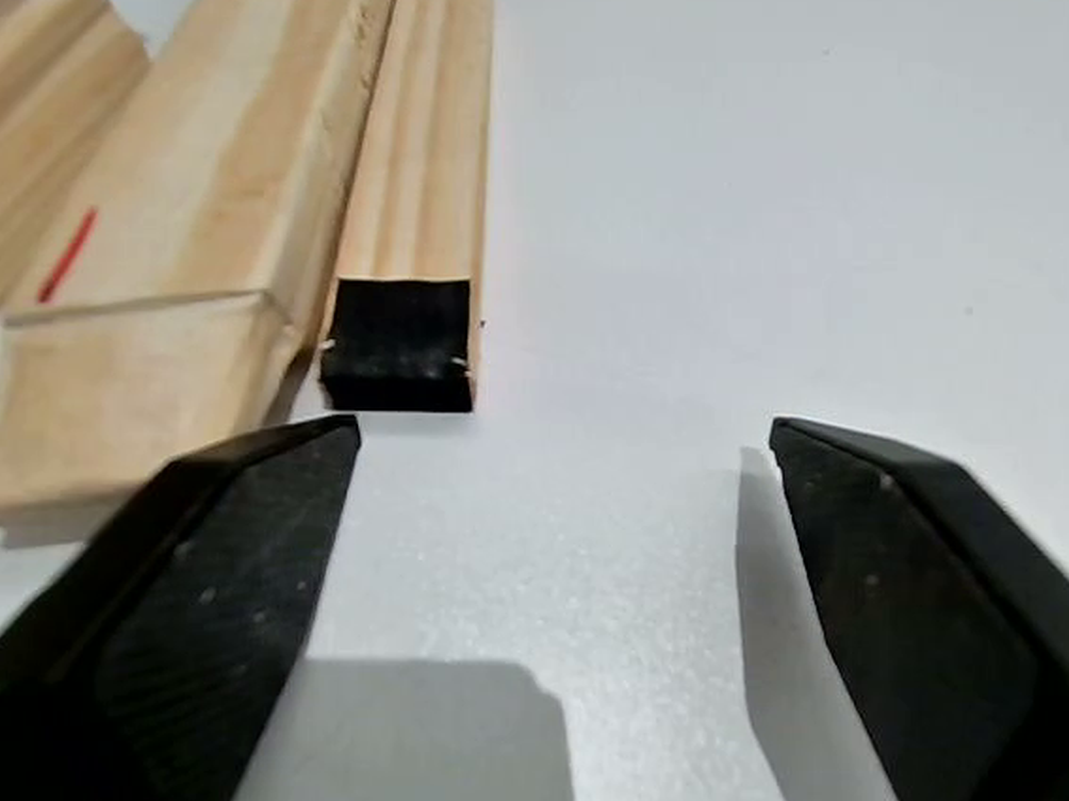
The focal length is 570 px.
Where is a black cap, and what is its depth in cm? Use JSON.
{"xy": [402, 343], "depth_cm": 10.2}
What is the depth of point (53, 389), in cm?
8.8
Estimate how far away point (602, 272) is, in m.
0.12
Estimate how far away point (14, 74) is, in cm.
10.9
